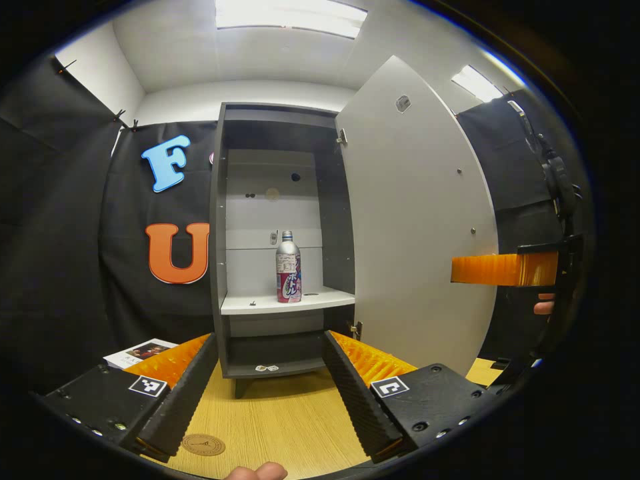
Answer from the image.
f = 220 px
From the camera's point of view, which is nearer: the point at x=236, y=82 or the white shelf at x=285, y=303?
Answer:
white shelf at x=285, y=303
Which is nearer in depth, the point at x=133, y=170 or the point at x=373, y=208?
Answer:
point at x=373, y=208
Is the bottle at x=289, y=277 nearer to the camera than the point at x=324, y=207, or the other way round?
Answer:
bottle at x=289, y=277
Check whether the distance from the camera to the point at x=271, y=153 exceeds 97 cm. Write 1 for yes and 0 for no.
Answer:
0
